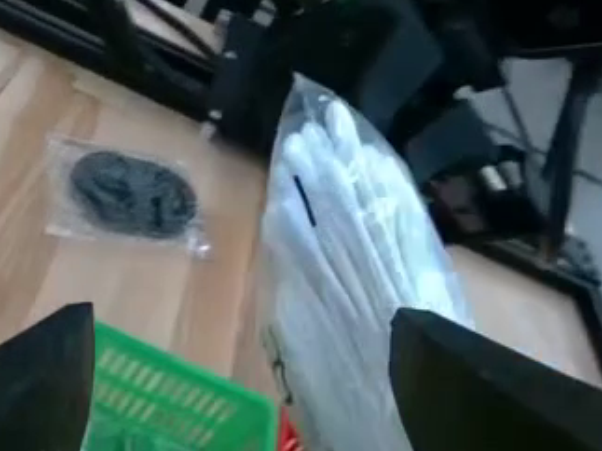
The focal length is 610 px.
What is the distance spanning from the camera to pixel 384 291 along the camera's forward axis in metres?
0.150

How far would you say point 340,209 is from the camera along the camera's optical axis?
0.513ft

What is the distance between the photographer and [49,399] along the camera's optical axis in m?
0.077

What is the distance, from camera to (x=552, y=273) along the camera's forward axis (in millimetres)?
668

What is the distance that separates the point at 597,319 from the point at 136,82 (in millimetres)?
498

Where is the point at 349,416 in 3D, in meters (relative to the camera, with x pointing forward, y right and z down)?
(0.153, 0.011, 0.047)

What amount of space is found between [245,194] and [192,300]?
132 millimetres

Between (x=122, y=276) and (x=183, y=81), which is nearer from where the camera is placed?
(x=122, y=276)

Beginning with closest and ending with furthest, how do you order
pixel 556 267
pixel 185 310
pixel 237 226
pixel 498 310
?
1. pixel 185 310
2. pixel 237 226
3. pixel 498 310
4. pixel 556 267

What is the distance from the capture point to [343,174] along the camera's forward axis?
0.529 feet

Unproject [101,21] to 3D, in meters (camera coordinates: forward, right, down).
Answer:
(0.489, -0.167, -0.173)

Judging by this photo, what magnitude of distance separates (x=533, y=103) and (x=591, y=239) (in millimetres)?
1183

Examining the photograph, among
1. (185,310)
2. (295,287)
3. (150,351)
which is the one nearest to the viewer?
(295,287)

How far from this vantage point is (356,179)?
0.528ft

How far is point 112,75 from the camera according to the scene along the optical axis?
515 mm

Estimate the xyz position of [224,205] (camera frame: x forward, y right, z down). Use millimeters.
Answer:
(489, -63, -16)

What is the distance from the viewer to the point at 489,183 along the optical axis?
0.836ft

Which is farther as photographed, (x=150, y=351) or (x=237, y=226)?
(x=237, y=226)

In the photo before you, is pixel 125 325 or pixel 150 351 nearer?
pixel 150 351

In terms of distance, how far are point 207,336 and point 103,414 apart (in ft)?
0.319

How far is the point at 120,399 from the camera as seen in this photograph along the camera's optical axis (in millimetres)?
315

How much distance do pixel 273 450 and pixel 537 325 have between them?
391 mm

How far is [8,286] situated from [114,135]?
176mm
